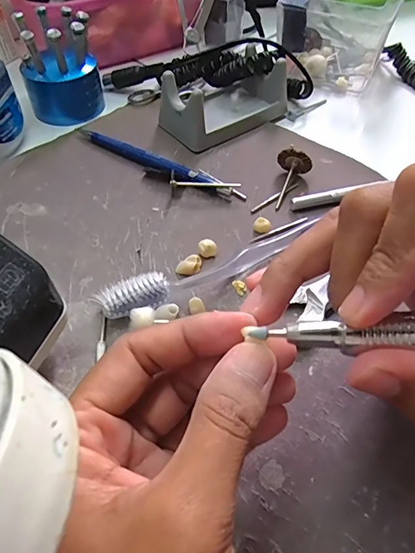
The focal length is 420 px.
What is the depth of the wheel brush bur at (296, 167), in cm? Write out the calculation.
Opposite edges: (312, 162), (275, 208)
Actual size across the line of sight ≈ 4.0 cm
Apparent size = √((312 − 275)² + (208 − 162)²) = 59 px
Distance = focal length × actual size / apparent size = 420 × 4.0 / 59 = 28.5 cm
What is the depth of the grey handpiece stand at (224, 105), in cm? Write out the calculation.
Opposite edges: (159, 114), (287, 101)
Actual size across the line of sight ≈ 10.2 cm
Apparent size = √((287 − 159)² + (114 − 101)²) = 129 px
Distance = focal length × actual size / apparent size = 420 × 10.2 / 129 = 33.2 cm
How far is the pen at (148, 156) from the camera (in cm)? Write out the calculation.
Opposite edges: (80, 130), (209, 183)
Actual size across the line of sight ≈ 9.9 cm
Apparent size = √((209 − 80)² + (183 − 130)²) = 139 px
Distance = focal length × actual size / apparent size = 420 × 9.9 / 139 = 29.9 cm
